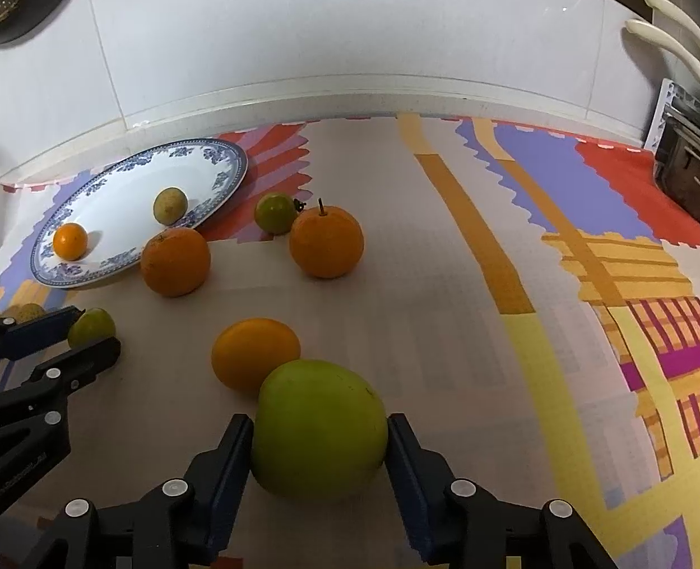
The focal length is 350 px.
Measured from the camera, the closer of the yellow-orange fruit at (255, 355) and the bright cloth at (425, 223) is the yellow-orange fruit.
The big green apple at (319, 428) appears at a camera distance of 3.4 inches.
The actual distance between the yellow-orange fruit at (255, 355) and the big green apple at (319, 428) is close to 1.9 inches.
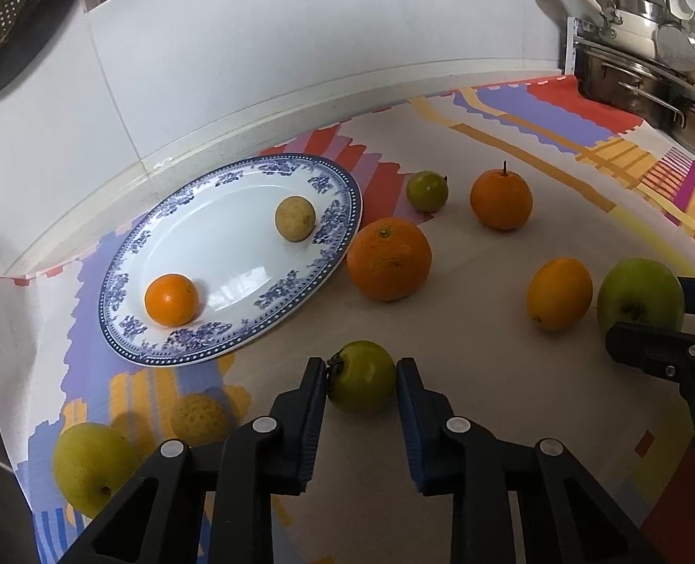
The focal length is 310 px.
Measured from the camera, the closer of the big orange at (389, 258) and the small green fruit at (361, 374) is the small green fruit.
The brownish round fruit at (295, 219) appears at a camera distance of 7.2 inches.
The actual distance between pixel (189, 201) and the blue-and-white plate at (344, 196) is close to 6.2 inches.
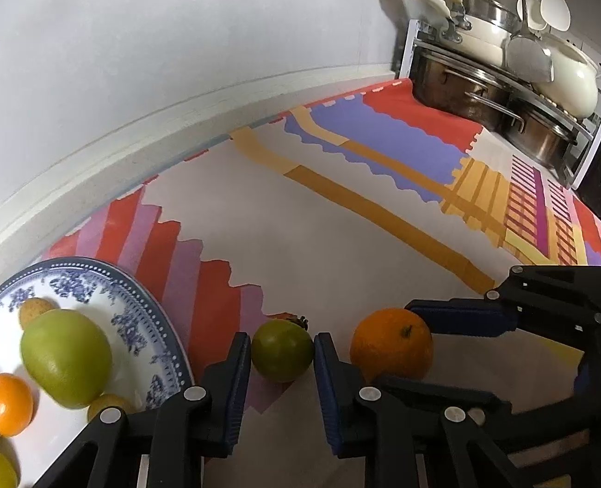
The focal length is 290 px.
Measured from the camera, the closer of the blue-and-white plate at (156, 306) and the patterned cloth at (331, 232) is the blue-and-white plate.
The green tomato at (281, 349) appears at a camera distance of 4.3 inches.
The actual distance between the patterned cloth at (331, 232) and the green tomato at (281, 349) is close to 4.1 inches.
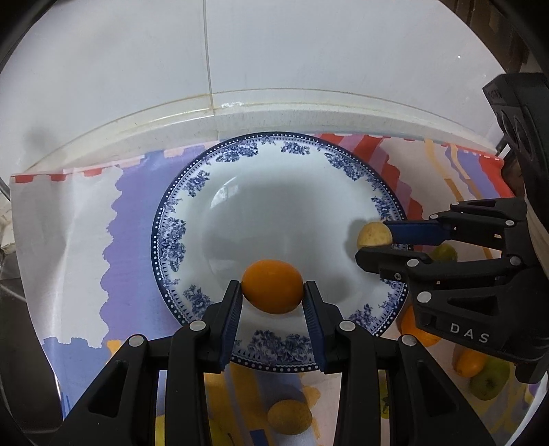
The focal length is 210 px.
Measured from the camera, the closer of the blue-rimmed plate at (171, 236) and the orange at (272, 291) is the orange.
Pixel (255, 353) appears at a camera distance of 4.4 inches.
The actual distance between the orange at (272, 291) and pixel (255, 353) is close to 1.8 inches.
